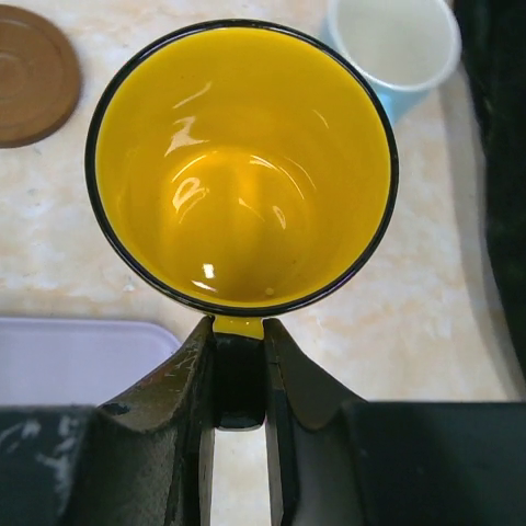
Quick one: is the yellow mug at 243,156 under 8.3 inches wide? True or false?
Answer: true
